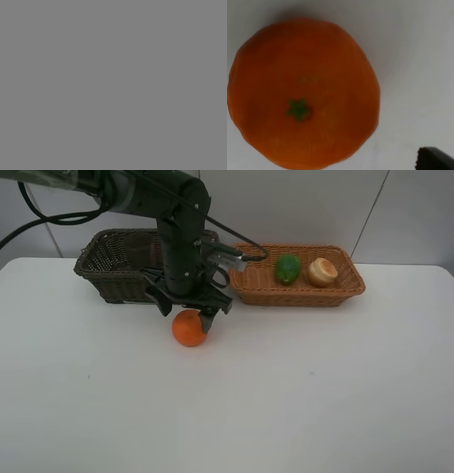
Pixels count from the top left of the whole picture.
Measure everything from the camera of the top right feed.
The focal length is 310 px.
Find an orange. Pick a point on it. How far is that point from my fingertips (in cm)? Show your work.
Where the fingertips would meet: pixel (314, 159), depth ~ 12.4 cm
Orange: pixel (303, 92), depth ~ 12.8 cm
Ahead = object depth - fingertip depth = 12.8 - 12.4 = 0.4 cm
Right of the fingertips ~ -0.4 cm
Down from the fingertips ~ -2.6 cm
Total distance = sqrt(ahead**2 + right**2 + down**2) = sqrt(0.4**2 + (-0.4)**2 + (-2.6)**2) = 2.7 cm
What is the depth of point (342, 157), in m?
0.138
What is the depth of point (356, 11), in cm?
16.6
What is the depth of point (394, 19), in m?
0.166
